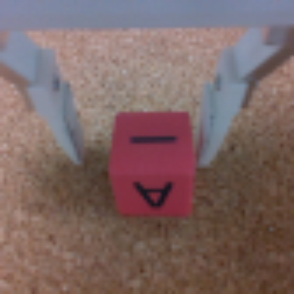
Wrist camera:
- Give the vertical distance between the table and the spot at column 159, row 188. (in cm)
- Around 2.5 centimetres.
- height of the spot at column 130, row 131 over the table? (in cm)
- Around 3.6 centimetres.
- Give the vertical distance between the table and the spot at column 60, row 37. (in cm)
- Around 0.0 centimetres.
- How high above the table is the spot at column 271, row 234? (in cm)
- Around 0.0 centimetres.
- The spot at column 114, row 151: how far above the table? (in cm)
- Around 3.6 centimetres.
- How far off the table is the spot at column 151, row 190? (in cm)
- Around 2.4 centimetres.
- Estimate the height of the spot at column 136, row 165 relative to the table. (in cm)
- Around 3.6 centimetres.
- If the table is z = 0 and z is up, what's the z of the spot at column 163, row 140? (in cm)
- Around 3.6 centimetres.
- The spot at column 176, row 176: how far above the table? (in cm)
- Around 3.4 centimetres.
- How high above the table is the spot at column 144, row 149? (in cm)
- Around 3.6 centimetres.
